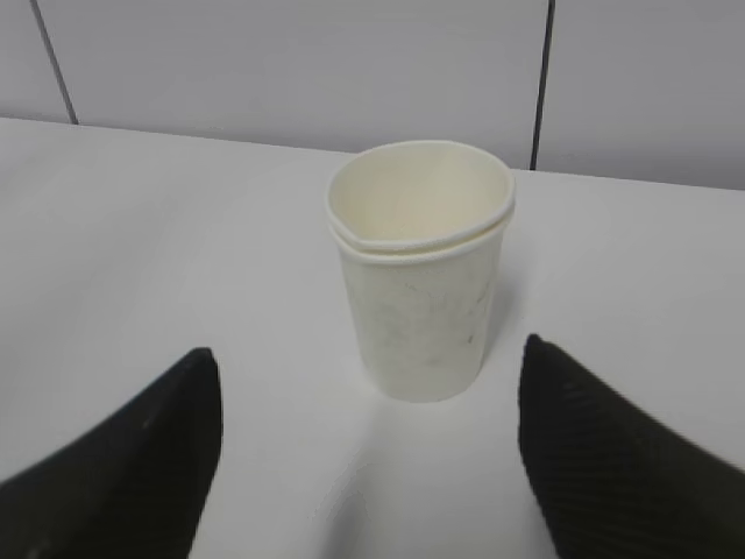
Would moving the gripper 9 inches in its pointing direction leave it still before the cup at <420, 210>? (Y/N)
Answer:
N
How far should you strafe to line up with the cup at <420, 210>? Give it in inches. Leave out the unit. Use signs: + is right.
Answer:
+1.0
